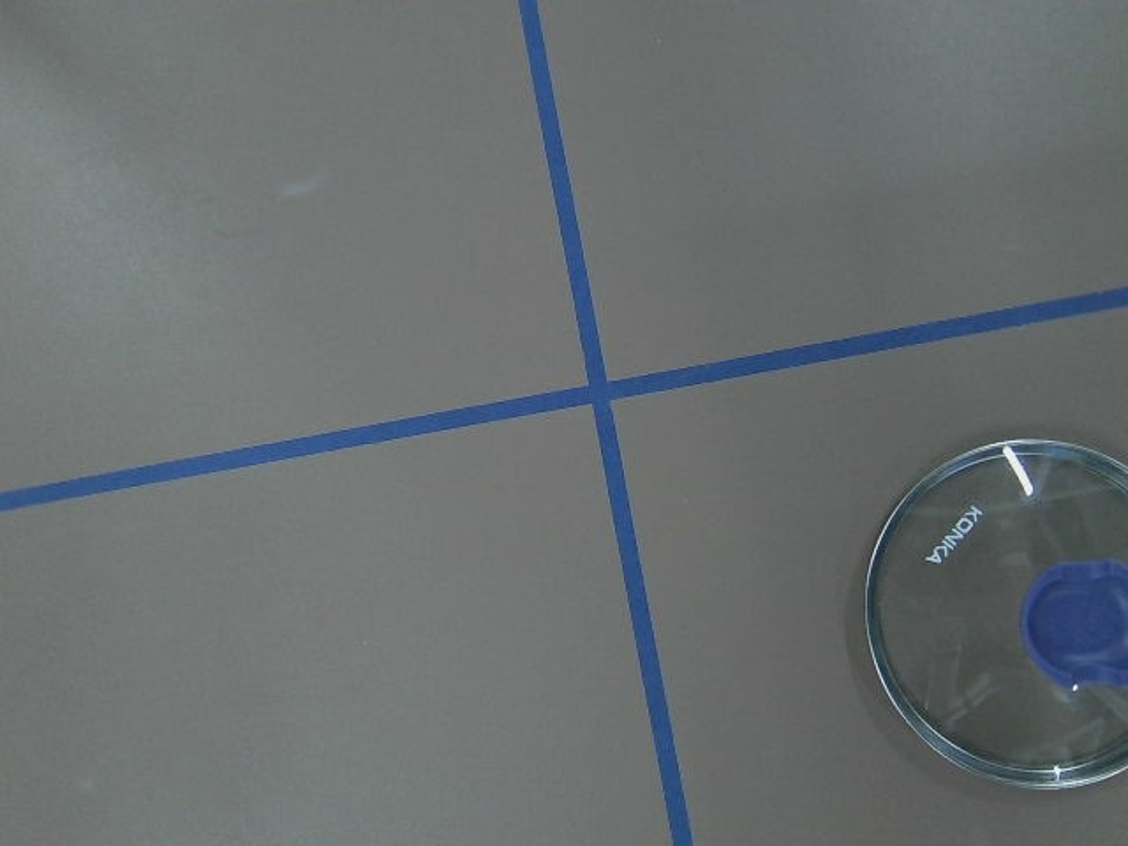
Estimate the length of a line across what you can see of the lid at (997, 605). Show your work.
Actual size ≈ 17.1 cm
Endpoints: (997, 445), (997, 779)
Apparent size = 779 - 445 = 334 px
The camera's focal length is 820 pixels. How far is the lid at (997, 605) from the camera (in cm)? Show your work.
Depth = focal length · actual size / apparent size = 820 · 17.1 / 334 = 42.0 cm
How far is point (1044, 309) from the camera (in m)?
0.44
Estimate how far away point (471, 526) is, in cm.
44.4
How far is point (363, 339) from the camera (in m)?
0.46
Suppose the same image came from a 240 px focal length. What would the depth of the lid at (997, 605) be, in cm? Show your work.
Depth = focal length · actual size / apparent size = 240 · 17.1 / 334 = 12.3 cm
